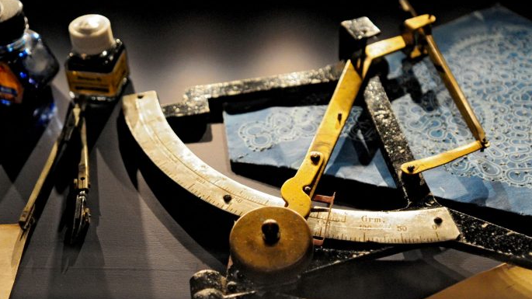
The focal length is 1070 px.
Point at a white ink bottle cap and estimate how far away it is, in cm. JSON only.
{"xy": [91, 34], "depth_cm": 59.4}
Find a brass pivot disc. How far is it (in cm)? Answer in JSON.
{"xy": [271, 244], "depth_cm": 49.5}
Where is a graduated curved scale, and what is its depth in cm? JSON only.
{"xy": [254, 199], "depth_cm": 55.3}
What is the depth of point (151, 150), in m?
0.591
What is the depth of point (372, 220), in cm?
53.6
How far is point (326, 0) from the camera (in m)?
0.709
